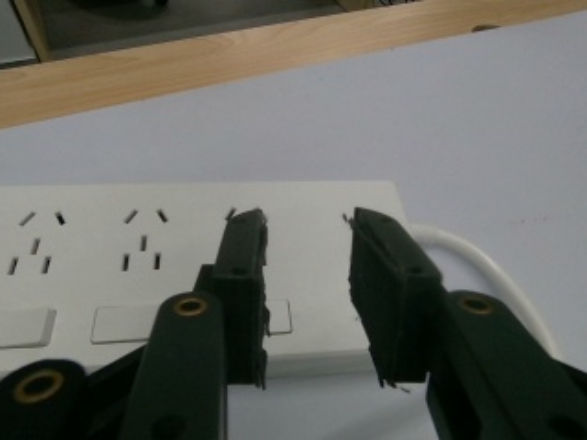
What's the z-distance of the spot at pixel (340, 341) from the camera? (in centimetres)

15.2cm

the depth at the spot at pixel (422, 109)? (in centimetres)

28.6cm

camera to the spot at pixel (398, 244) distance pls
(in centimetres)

8.8cm

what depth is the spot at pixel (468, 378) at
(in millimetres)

62mm

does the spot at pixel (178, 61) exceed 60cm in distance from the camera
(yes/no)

no

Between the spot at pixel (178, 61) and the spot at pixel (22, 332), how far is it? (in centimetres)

25.3cm

